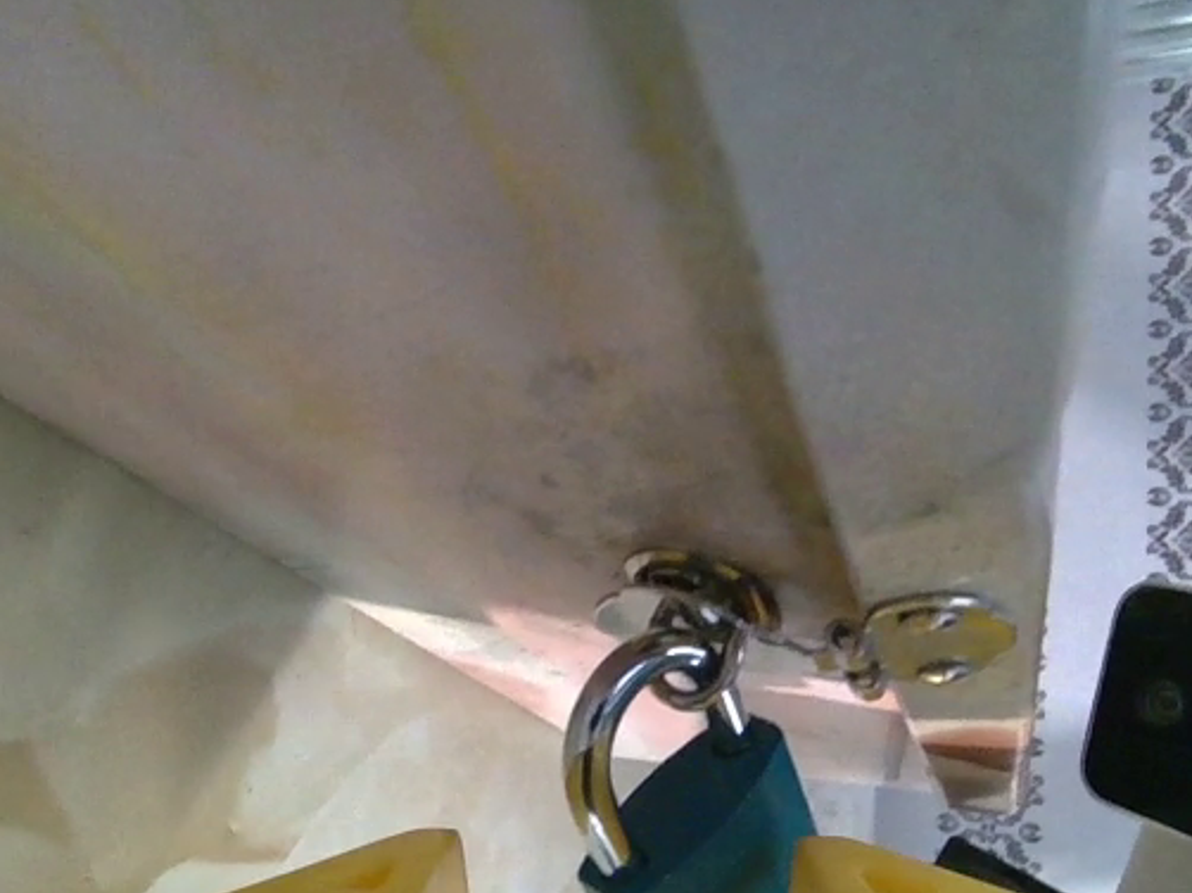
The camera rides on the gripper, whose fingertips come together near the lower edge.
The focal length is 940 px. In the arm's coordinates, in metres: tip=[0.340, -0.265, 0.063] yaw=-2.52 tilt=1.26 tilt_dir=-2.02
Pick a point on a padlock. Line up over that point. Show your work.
Padlock: at (696, 875)
Where the gripper would land: (628, 880)
Offset right in the image ≈ 0.000 m
Offset up in the image ≈ 0.001 m
Image right, in the arm's axes = (cos(yaw), sin(yaw)) = (cos(-2.52), sin(-2.52)) = (-0.813, -0.582)
Image up, in the arm's axes = (-sin(yaw), cos(yaw)) = (0.582, -0.813)
Move = offset right · image right + offset up · image up = 0.000 · (-0.813, -0.582) + 0.001 · (0.582, -0.813) = (0.001, -0.001) m
New position = tip + move = (0.340, -0.265) + (0.001, -0.001) = (0.341, -0.266) m
Length of the move = √(0.001² + (-0.001)²) = 0.001 m
Lined up before moving (within 0.02 m)? 0.001 < 0.02, so yes
